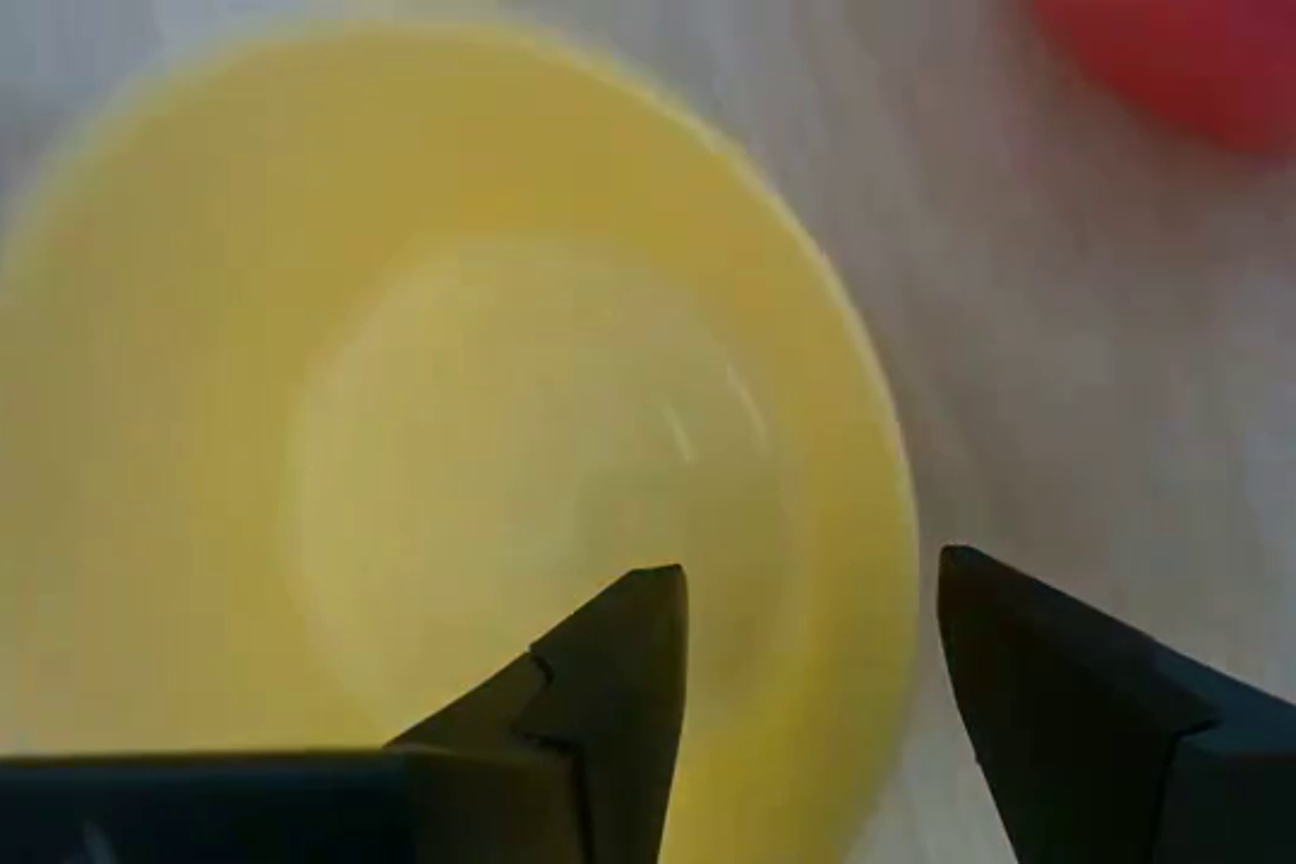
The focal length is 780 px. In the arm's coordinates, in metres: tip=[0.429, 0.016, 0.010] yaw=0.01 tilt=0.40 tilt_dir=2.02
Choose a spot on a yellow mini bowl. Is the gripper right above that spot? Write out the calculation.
Yellow mini bowl: at (418, 457)
Spot straight below the gripper: (808, 570)
Error right in the picture ~ -0.064 m
Error up in the picture ~ 0.018 m
Picture right, in the arm's axes = (cos(yaw), sin(yaw)) = (cos(0.01), sin(0.01)) = (1.000, 0.010)
Picture up, in the arm's axes = (-sin(yaw), cos(yaw)) = (-0.010, 1.000)
Move = error right * picture right + error up * picture up = -0.064 * (1.000, 0.010) + 0.018 * (-0.010, 1.000) = (-0.064, 0.017) m
Target = tip + move = (0.429, 0.016) + (-0.064, 0.017) = (0.365, 0.033) m
Length of the move = sqrt((-0.064)**2 + 0.017**2) = 0.066 m
Lined up (within 0.02 m)? 0.066 >= 0.02, so no
